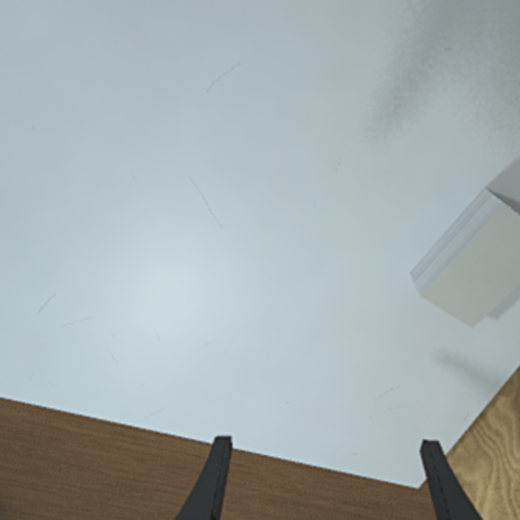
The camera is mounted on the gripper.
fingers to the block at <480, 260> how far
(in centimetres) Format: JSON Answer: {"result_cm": 11.0}
